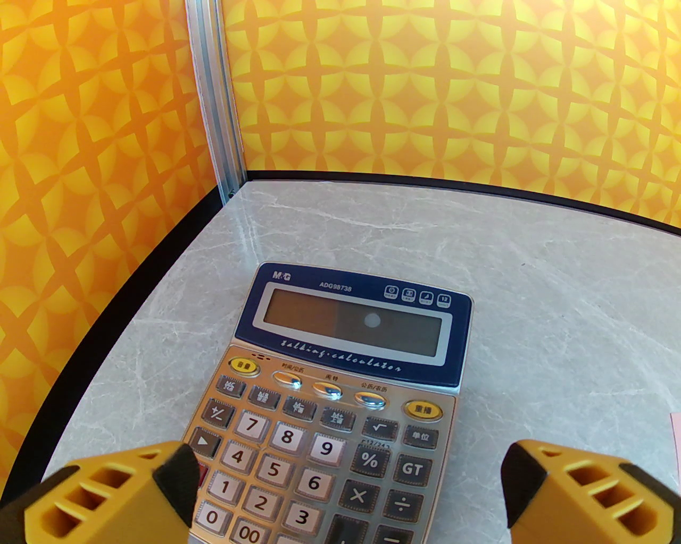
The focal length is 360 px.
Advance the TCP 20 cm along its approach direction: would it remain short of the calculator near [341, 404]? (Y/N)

N

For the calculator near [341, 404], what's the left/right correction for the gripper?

right by 0.9 cm

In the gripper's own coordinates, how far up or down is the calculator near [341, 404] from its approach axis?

down by 5.3 cm

